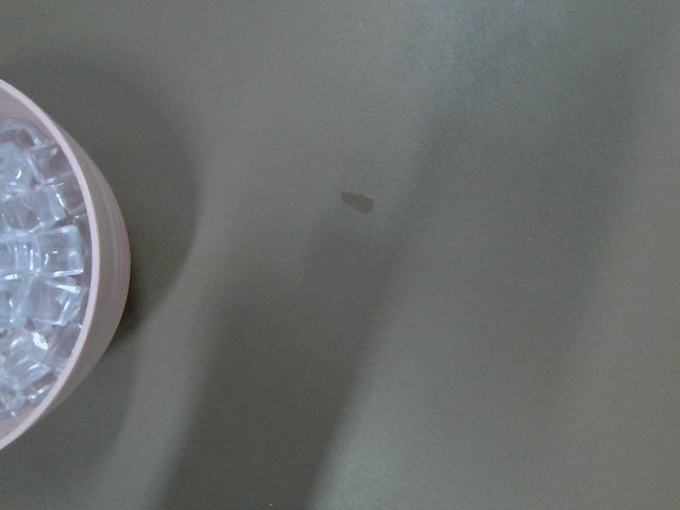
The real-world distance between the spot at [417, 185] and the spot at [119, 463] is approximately 263 millimeters.
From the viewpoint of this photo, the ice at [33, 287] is 264 millimeters away.
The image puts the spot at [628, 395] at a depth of 295 millimeters.
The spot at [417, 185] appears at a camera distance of 312 millimeters.
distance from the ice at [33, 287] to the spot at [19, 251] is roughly 21 millimeters
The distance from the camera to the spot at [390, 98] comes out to 316 millimeters.
